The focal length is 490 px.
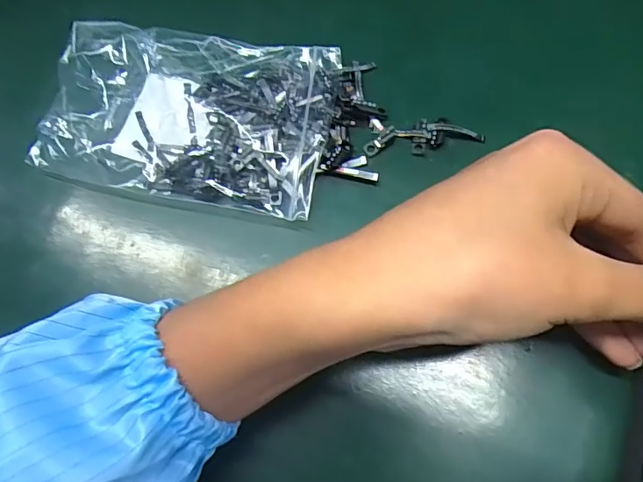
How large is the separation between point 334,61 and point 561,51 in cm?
11.8

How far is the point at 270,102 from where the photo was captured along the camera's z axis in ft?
0.770

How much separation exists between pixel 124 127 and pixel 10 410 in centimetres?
14.9

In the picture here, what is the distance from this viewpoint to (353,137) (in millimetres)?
240

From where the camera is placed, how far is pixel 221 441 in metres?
0.169

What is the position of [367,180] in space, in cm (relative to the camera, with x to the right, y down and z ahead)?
(2.2, -2.8, 23.1)

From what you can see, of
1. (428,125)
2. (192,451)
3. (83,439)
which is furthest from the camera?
(428,125)

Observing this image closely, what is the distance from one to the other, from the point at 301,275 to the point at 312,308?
0.041 ft

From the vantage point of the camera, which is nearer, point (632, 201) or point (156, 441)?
point (156, 441)

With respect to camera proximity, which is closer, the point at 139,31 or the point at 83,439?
the point at 83,439

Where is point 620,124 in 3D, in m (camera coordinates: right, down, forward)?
(0.145, -0.057, 0.237)

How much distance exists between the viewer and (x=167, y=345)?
14.9 centimetres

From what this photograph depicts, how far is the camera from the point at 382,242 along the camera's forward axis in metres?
0.151

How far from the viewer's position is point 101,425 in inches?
5.59

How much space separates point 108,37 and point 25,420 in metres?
0.184

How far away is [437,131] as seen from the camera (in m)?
0.235

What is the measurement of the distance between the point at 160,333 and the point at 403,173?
5.37 inches

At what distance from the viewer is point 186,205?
0.775ft

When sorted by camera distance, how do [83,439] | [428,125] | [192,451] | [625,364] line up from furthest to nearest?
[428,125]
[625,364]
[192,451]
[83,439]

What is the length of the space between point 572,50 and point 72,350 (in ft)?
0.873

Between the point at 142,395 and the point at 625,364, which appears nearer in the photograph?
the point at 142,395

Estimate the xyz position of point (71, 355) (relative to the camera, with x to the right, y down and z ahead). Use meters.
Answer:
(-0.072, 0.033, 0.141)

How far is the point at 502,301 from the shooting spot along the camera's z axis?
0.480 ft
